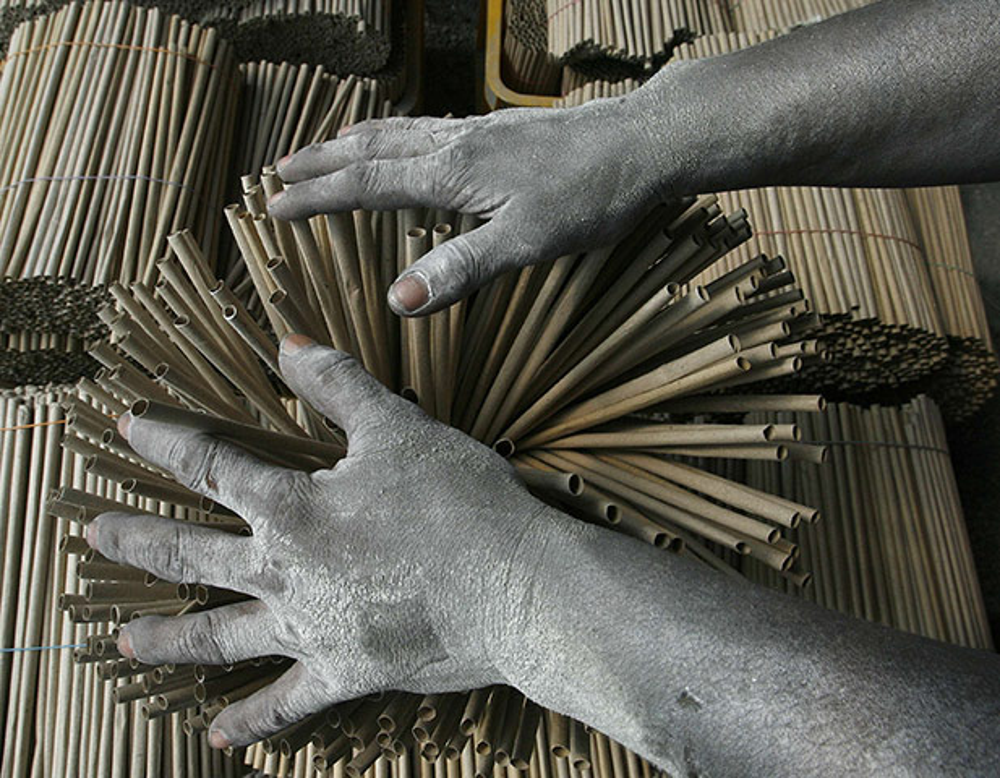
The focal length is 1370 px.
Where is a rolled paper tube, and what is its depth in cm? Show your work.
Pixel: (666, 436)
Endpoints: (547, 444), (773, 431)
Size in the image = sqrt((773 - 547)^2 + (444 - 431)^2) = 226 px
Real size ≈ 8.5 cm
Distance = focal length * real size / size in the image = 1370 * 8.5 / 226 = 51.5 cm
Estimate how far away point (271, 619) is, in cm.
45.0
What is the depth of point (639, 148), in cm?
50.0
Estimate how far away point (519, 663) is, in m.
0.433
